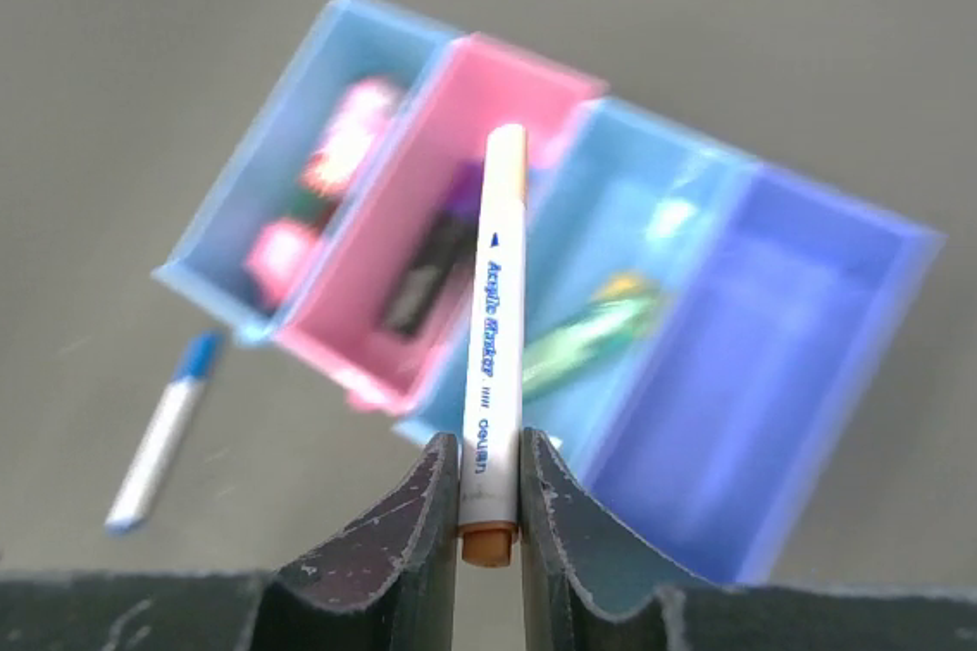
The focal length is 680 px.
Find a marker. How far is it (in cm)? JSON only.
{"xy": [173, 415], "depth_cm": 39.2}
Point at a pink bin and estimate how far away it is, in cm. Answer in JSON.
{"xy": [491, 85], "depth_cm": 34.6}
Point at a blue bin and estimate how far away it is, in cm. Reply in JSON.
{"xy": [721, 441], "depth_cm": 32.5}
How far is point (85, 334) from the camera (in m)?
0.422
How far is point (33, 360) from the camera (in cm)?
42.7
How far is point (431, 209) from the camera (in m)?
0.368
